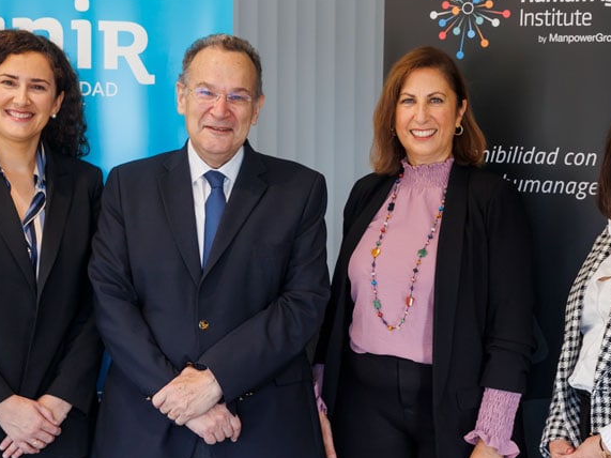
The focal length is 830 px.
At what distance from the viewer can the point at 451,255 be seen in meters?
2.18

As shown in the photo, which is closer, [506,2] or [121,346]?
[121,346]

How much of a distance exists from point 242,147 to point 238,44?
0.85ft

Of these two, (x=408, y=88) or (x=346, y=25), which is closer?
(x=408, y=88)

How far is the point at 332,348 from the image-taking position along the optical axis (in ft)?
7.54

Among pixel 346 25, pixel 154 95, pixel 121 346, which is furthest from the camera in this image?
pixel 346 25

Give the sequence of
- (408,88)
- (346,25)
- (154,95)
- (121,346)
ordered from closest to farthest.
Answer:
(121,346)
(408,88)
(154,95)
(346,25)

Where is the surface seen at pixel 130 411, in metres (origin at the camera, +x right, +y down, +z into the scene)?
(-0.42, 0.44, 2.02)

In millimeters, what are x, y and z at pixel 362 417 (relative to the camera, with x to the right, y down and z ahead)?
(152, 507, 2229)

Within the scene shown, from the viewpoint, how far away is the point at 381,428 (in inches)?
86.5

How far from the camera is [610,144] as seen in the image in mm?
2224

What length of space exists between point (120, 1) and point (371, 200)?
42.1 inches

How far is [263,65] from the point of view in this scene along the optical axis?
13.3 feet

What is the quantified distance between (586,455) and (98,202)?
1.43 metres

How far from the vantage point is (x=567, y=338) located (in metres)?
2.23

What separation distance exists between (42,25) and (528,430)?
2.13 m

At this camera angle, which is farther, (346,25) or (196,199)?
(346,25)

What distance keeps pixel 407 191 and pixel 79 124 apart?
0.97 m

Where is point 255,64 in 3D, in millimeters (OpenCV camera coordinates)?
(-128, -420, 2146)

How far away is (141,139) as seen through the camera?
2776 mm

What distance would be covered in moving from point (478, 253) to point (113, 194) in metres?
0.96

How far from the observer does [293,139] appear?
4.04 metres

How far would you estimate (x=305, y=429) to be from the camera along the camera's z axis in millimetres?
2077
